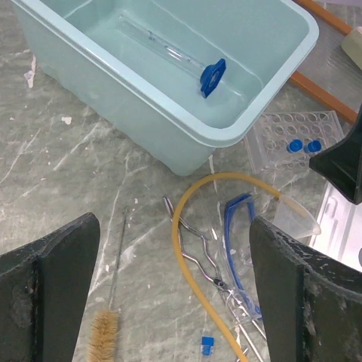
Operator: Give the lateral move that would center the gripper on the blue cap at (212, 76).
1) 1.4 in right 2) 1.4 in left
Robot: 1)
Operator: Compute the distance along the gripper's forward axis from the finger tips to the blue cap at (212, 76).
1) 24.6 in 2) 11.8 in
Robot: 2)
